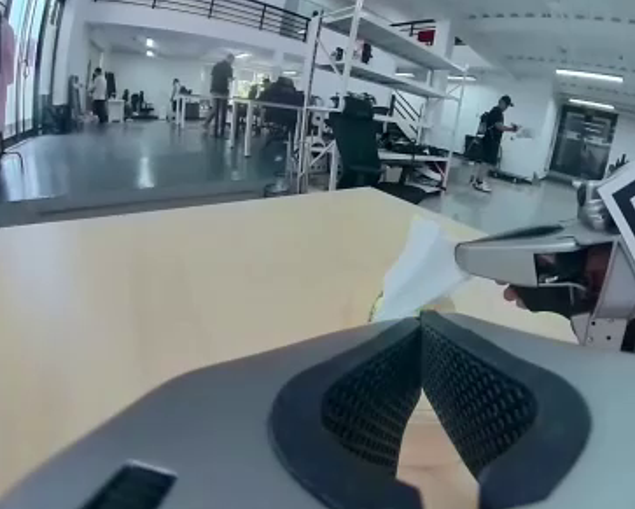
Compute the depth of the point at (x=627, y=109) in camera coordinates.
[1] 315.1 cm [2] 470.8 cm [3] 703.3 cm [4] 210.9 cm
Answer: 4
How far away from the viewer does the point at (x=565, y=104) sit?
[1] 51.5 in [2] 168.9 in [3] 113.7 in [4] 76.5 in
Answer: 3
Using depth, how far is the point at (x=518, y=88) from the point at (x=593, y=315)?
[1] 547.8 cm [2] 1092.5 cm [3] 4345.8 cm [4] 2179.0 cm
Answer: 1
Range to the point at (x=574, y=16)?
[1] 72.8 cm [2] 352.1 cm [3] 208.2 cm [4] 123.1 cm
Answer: 4
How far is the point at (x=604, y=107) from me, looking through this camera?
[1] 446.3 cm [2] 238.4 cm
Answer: 2
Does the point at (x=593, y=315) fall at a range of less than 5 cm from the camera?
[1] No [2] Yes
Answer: 1
